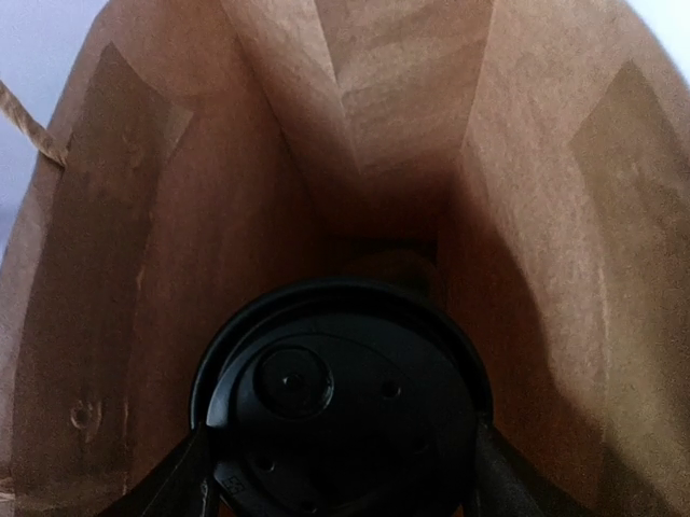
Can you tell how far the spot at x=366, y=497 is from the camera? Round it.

8cm

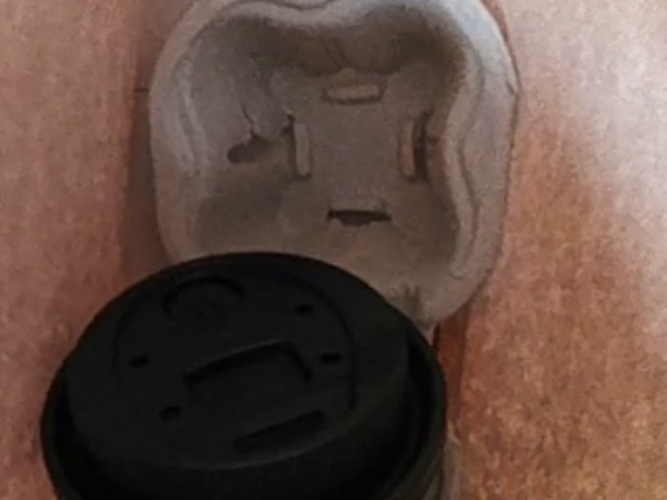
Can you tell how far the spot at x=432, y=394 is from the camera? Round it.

15cm

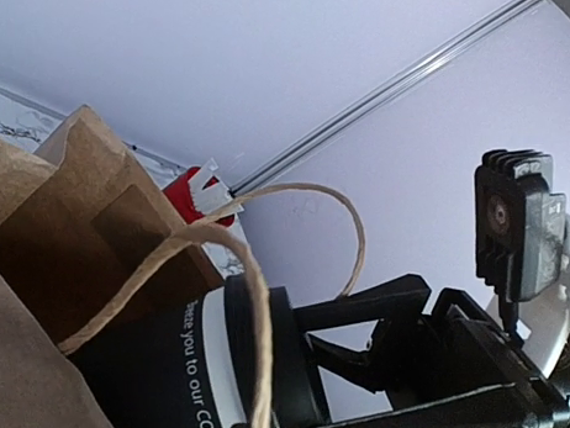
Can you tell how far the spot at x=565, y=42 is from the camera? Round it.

76cm

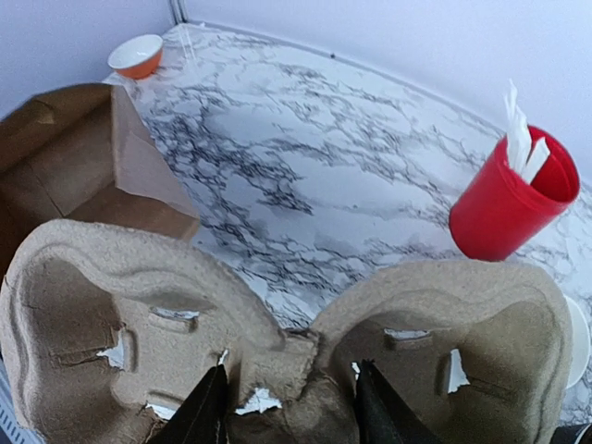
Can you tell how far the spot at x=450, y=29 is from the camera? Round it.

41cm

